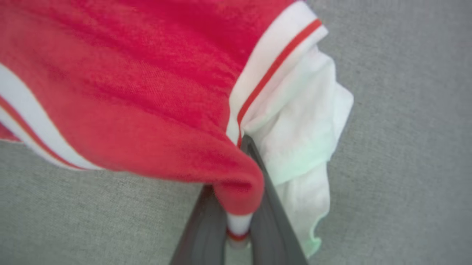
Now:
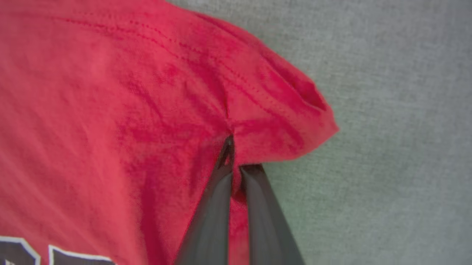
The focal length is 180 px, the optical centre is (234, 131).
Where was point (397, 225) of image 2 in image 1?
out of view
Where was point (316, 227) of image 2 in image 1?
out of view
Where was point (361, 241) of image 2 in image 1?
out of view
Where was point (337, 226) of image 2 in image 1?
out of view
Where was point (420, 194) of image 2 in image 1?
out of view
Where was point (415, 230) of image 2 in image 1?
out of view
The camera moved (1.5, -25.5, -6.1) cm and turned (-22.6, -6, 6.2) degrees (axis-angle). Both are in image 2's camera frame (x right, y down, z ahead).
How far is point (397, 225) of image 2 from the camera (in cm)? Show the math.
In image 1: out of view, so can't triangulate
Depth by eye ≈ 10.9 cm
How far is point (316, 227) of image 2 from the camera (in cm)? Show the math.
In image 1: out of view, so can't triangulate
Depth by eye ≈ 10.3 cm
